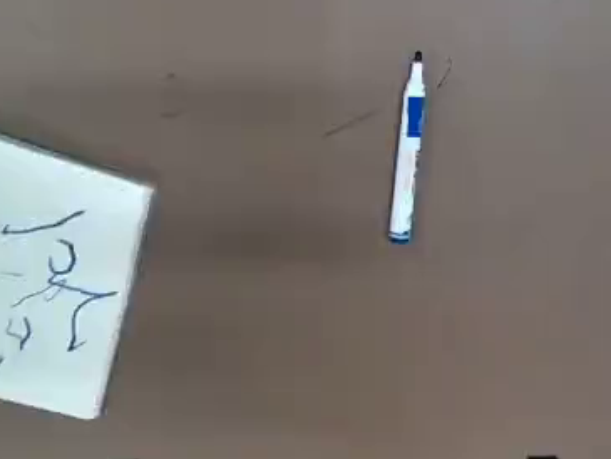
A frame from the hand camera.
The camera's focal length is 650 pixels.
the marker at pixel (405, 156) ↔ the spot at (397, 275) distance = 95mm.
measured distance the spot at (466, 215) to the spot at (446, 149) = 52mm.
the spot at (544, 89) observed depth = 441mm.
